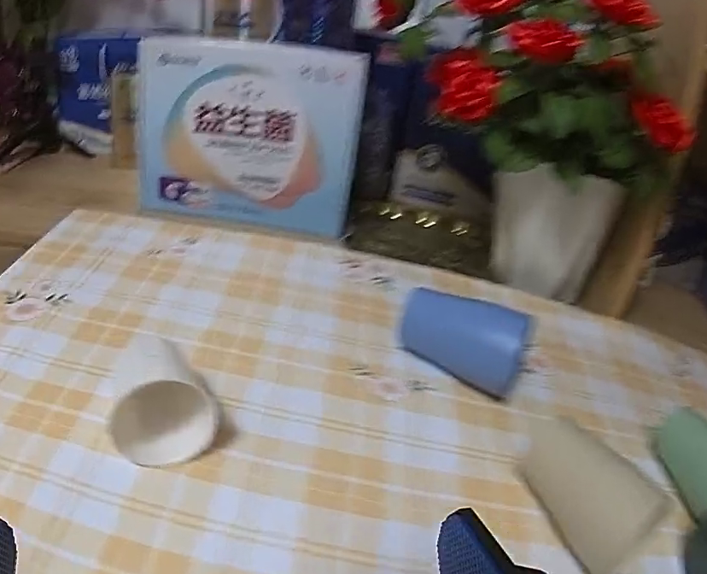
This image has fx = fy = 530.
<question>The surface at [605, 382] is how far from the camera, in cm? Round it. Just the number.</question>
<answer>49</answer>
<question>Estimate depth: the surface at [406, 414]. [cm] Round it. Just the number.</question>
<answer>39</answer>
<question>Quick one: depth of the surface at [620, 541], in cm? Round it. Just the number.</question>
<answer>26</answer>
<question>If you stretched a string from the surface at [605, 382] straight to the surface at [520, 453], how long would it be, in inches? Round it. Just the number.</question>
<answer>7</answer>
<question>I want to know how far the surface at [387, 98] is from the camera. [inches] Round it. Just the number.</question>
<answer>29</answer>
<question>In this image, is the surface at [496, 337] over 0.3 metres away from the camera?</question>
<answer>Yep</answer>
